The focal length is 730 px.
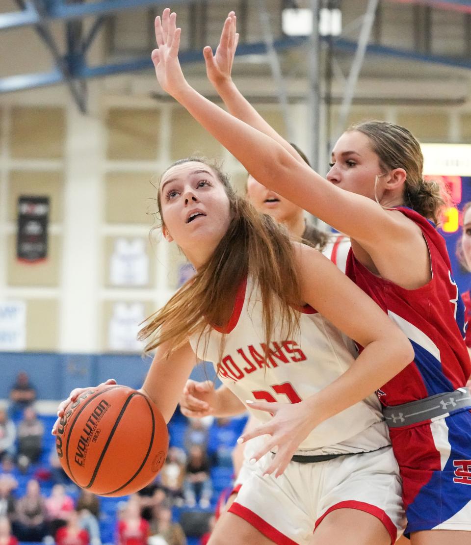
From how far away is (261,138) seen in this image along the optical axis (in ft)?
6.77

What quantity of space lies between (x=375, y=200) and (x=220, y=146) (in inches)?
477

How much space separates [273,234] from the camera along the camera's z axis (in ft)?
7.74

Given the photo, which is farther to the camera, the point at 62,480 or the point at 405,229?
the point at 62,480

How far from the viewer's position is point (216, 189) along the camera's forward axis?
2.46 metres

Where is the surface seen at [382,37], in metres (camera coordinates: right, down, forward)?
(2.88, -4.61, 14.23)

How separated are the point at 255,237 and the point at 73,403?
2.90ft

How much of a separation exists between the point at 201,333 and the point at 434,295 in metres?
0.75

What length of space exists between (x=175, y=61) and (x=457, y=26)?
1341 cm

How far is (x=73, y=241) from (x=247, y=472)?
11.9 metres

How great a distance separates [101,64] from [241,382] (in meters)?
13.2

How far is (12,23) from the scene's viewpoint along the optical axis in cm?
1149

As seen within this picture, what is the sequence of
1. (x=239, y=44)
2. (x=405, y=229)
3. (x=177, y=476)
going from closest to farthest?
(x=405, y=229), (x=177, y=476), (x=239, y=44)

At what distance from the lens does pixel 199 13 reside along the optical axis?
14328 millimetres

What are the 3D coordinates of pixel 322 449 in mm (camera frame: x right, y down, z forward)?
(281, 572, 2348)

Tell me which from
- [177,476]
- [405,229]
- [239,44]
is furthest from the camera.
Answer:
[239,44]

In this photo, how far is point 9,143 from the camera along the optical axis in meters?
14.7

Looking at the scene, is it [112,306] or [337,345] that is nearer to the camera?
[337,345]

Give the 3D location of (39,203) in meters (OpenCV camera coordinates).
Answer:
(-3.88, -1.36, 14.41)

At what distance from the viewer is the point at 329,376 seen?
7.57 feet

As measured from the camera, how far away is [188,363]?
2.69 meters

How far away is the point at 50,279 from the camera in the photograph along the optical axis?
46.9 feet

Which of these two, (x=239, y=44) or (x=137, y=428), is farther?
(x=239, y=44)
